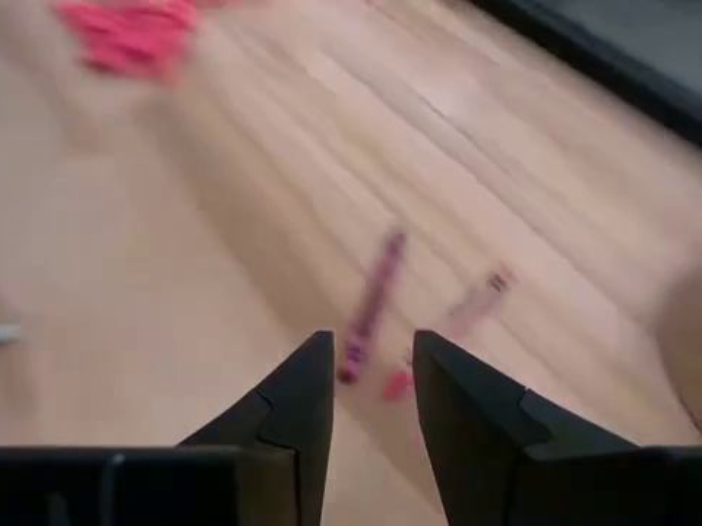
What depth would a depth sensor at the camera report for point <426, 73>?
34cm.

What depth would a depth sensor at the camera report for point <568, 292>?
25cm.

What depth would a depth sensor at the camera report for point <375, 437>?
20cm.

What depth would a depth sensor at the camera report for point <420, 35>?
37cm.

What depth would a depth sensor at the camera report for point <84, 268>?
24cm.

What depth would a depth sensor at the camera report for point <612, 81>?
33cm.

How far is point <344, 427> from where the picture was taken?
20cm.

